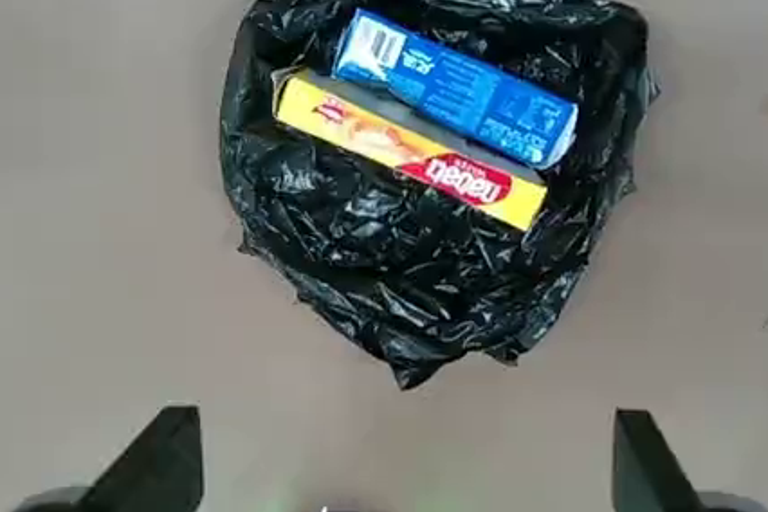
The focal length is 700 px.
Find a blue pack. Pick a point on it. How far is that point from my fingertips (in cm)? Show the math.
Where the fingertips would meet: pixel (411, 421), depth ≈ 15.6 cm
Blue pack: pixel (467, 94), depth ≈ 51.4 cm
Ahead = object depth - fingertip depth = 51.4 - 15.6 = 35.8 cm
Right of the fingertips ≈ 2.2 cm
Down from the fingertips ≈ -12.3 cm
Total distance = sqrt(ahead^2 + right^2 + down^2) = sqrt(35.8^2 + 2.2^2 + (-12.3)^2) = 37.9 cm
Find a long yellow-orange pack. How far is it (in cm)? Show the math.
Location: (370, 125)
Edge pixels: (276, 83), (541, 202)
Size in pixels = sqrt((541 - 276)^2 + (202 - 83)^2) = 290 px
True size ≈ 20.6 cm
Depth = focal length * true size / size in pixels = 700 * 20.6 / 290 = 49.7 cm
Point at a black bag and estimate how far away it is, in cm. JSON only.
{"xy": [428, 282], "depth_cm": 61.3}
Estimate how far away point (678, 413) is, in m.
0.688
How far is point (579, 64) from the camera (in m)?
0.560
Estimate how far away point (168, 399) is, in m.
0.664
